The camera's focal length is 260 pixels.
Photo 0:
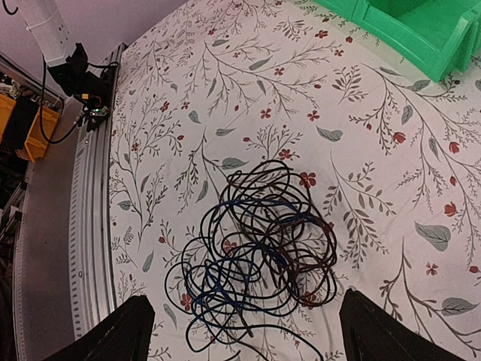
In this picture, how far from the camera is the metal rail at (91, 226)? 14.2 inches.
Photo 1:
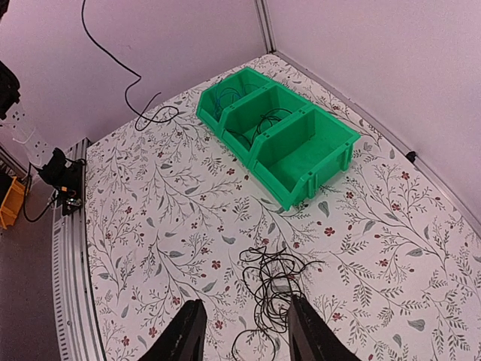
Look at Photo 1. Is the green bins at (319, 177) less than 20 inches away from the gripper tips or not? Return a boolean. True
